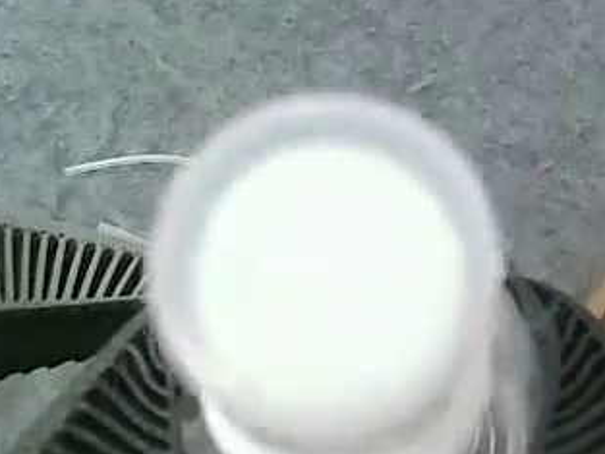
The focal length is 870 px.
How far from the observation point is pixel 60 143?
35.9cm

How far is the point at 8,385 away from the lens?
309mm

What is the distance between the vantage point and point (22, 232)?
0.184 m

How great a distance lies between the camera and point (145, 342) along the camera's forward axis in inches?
4.64

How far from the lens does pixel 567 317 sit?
4.57 inches

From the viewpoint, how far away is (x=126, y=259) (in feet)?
0.641

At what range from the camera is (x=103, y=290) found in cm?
18.8

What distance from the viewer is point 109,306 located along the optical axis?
0.614ft

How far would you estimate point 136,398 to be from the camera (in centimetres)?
10.7
